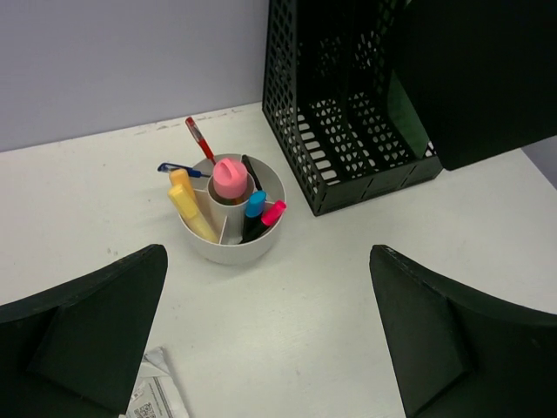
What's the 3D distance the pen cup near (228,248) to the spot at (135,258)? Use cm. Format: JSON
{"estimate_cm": 30.9}
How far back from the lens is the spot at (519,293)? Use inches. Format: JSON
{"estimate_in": 21.1}
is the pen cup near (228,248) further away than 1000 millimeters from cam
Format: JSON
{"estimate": false}
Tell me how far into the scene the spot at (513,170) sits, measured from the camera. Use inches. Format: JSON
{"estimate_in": 26.1}
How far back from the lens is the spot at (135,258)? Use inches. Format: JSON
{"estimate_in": 4.9}
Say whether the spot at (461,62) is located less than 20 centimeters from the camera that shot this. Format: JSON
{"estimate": false}
